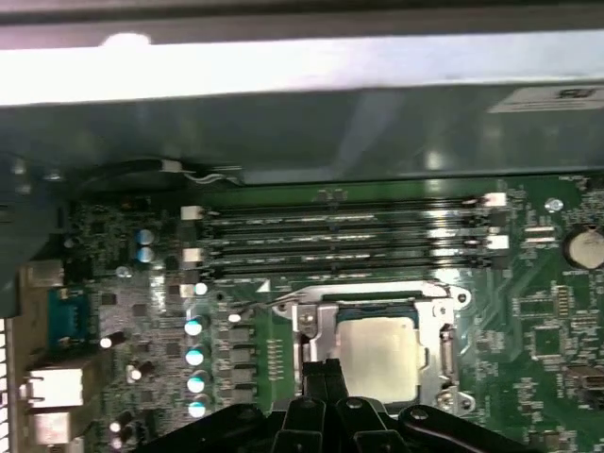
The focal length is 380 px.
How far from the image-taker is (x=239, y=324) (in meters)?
0.19

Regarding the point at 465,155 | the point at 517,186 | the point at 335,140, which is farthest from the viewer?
the point at 517,186

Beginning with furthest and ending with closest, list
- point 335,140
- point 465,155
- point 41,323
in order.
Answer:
1. point 41,323
2. point 465,155
3. point 335,140

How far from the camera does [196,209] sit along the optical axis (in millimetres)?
178

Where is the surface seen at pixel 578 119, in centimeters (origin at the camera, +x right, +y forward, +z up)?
(7.9, 10.5, 3.1)

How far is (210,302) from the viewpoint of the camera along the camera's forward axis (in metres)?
0.20

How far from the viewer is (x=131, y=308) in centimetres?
19.4

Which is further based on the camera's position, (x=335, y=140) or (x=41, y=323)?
(x=41, y=323)

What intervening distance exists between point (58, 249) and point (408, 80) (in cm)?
19.1

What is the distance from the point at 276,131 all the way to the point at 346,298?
10.7cm

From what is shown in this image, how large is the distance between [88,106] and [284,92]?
1.03 inches

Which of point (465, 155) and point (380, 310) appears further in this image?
point (380, 310)

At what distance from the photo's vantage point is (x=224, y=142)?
12.6 centimetres

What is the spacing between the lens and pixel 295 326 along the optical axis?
19.1 cm

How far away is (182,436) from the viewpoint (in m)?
0.09

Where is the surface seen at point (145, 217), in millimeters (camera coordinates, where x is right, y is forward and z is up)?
(-81, 195, 7)

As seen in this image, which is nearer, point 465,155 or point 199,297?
point 465,155

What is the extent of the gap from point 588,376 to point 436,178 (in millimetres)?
123

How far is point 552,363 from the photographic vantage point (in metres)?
0.20

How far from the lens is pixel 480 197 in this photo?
185mm

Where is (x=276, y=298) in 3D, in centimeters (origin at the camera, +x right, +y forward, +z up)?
(-1.2, 19.5, -3.5)

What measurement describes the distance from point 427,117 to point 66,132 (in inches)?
3.88

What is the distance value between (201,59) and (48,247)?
169 millimetres
